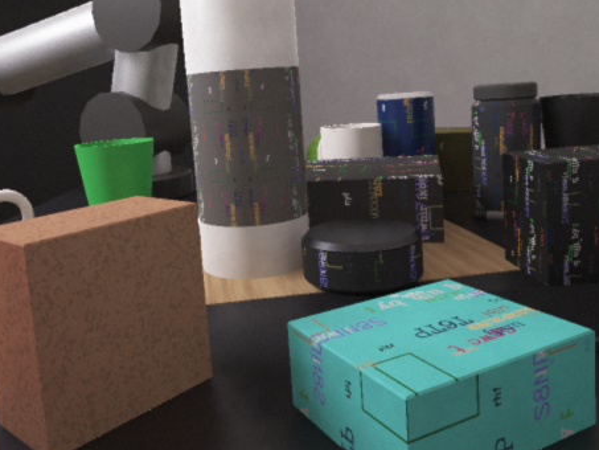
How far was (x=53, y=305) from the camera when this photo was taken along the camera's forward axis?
242 millimetres

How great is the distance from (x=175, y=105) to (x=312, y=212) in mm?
385

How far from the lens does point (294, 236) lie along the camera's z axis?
469 mm

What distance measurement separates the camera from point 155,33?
729 millimetres

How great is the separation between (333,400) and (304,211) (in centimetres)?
24.4

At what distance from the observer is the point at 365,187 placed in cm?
52.8

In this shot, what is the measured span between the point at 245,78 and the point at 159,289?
0.201m

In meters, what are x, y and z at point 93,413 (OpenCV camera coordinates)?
(-0.087, 0.079, 0.262)

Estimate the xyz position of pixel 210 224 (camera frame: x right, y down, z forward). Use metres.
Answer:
(-0.068, -0.001, 0.465)

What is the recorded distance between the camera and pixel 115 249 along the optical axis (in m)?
0.261

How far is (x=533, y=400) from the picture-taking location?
23.7cm

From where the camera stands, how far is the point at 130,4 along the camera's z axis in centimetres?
72.9

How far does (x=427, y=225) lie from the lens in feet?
1.725

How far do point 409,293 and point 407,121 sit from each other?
42.1cm
